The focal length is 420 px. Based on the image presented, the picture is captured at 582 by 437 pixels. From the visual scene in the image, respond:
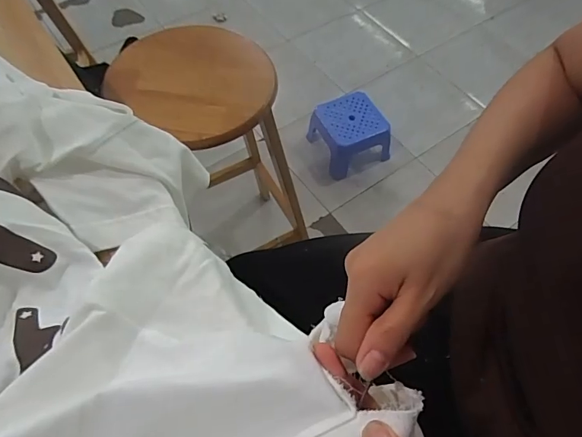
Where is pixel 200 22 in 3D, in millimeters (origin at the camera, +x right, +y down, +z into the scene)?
(-408, -898, 1972)

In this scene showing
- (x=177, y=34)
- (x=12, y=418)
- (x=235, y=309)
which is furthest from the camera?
(x=177, y=34)

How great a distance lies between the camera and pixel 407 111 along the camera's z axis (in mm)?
1700

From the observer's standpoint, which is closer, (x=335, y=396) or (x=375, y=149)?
(x=335, y=396)

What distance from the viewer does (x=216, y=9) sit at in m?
1.860

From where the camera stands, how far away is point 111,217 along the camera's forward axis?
1.521 ft

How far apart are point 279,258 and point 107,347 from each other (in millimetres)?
273

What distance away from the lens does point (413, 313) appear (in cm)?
21.9

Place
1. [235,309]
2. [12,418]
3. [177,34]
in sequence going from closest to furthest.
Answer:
[12,418], [235,309], [177,34]

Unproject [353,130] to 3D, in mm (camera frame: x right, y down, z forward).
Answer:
(211, -292, 1388)

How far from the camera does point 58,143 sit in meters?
0.454

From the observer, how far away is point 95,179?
47.1cm

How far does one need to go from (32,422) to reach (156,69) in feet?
1.895

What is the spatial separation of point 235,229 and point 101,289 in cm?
100.7

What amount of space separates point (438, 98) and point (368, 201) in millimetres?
631

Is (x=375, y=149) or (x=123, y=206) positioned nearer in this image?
(x=123, y=206)

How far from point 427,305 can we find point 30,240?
35.7 cm

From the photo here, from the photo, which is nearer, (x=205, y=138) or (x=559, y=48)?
(x=559, y=48)

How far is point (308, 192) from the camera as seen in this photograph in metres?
1.421

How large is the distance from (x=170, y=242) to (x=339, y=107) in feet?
3.615

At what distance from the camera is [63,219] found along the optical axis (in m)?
0.444

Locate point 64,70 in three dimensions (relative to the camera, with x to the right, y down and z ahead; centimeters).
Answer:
(-30.8, -20.3, 60.7)

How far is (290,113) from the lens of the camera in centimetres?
161.4
